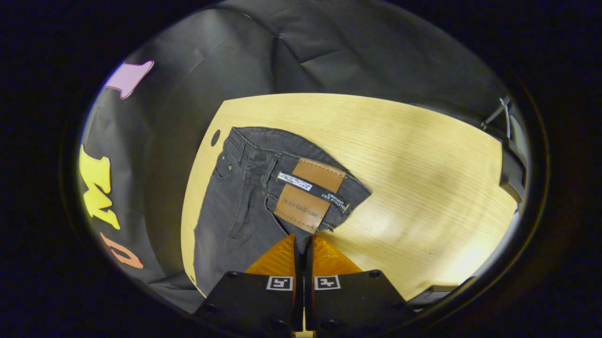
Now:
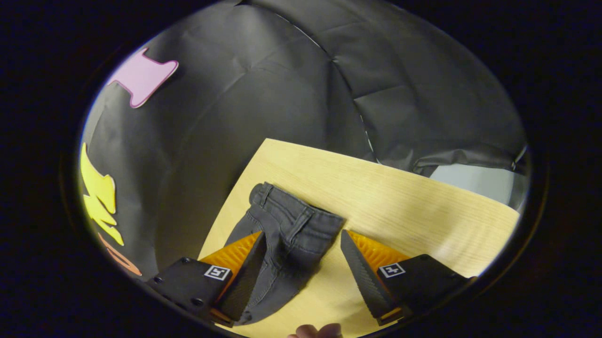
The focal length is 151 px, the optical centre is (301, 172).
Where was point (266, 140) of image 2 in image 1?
[224, 102]
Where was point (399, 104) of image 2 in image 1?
[342, 65]
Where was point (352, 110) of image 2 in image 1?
[299, 72]
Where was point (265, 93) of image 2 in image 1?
[221, 69]
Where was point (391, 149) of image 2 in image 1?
hidden
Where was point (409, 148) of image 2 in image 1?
hidden
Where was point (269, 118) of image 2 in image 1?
[225, 87]
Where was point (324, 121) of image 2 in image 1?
[270, 83]
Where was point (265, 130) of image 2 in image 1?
[222, 96]
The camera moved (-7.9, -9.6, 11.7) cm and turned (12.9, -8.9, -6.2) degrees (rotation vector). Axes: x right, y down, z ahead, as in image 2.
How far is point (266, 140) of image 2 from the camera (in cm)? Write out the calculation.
Match in image 1: (224, 102)
Lens distortion: too large to triangulate
Estimated depth ≈ 43.5 cm
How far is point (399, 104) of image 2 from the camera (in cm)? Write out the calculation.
Match in image 1: (342, 65)
Lens distortion: too large to triangulate
Estimated depth ≈ 49.2 cm
